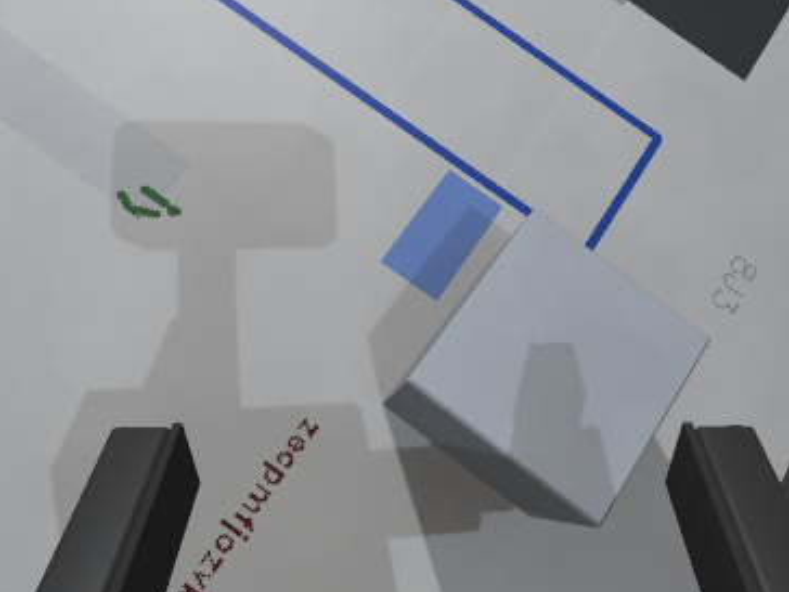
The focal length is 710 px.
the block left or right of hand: Right
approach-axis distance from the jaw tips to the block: 4.3 cm
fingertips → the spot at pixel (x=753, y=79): 20.4 cm
